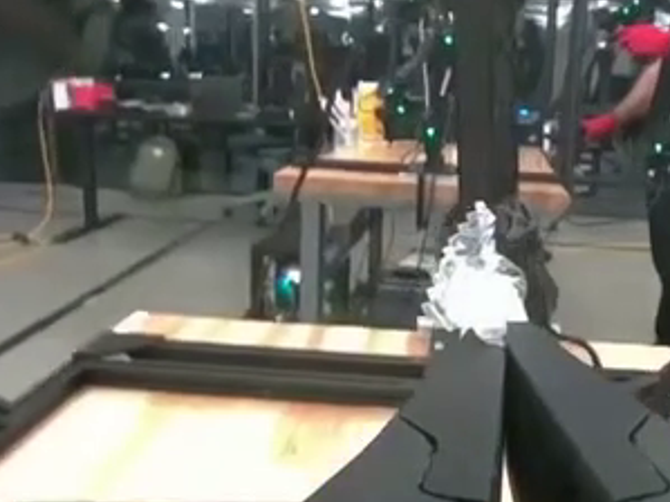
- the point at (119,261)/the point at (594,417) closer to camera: The point at (594,417).
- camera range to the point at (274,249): 8.5 feet.
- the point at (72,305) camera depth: 11.2 feet.
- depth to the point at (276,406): 2.1 feet.
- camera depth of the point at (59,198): 16.5 feet.
